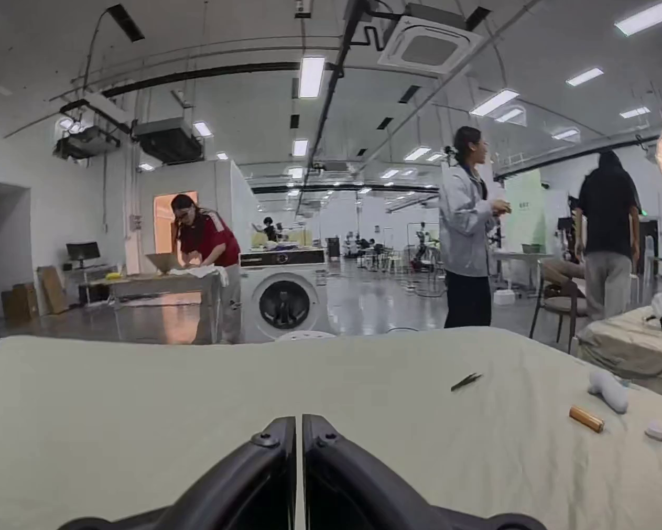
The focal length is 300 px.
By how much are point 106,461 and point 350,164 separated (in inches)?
329.13

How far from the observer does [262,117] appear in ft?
27.15

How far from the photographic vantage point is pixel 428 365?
666 millimetres

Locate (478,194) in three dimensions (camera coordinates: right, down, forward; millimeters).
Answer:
(884, -431, 1628)

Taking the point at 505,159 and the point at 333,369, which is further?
the point at 505,159

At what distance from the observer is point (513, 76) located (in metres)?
5.82

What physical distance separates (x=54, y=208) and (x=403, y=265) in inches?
320.61

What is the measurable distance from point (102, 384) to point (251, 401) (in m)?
0.38

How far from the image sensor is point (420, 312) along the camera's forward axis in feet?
12.35

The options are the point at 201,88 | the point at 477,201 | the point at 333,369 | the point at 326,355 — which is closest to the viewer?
the point at 333,369

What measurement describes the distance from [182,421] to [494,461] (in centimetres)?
49.3

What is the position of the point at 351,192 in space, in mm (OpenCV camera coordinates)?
(569, -1981, 7971)

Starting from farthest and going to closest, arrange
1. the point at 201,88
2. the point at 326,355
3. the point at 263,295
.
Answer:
1. the point at 201,88
2. the point at 263,295
3. the point at 326,355

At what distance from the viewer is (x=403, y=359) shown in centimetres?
71.0

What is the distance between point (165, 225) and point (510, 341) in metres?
7.43

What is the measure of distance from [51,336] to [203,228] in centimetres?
273.8

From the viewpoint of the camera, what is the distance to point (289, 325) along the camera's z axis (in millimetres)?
2111

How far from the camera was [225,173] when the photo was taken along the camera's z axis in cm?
664.6

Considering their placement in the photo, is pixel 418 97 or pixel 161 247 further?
pixel 418 97

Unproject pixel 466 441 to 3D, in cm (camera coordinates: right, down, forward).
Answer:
(20.8, 25.5, 36.3)

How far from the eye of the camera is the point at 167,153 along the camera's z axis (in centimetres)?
561.8

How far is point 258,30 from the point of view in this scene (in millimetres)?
4656

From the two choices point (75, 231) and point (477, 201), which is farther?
point (75, 231)
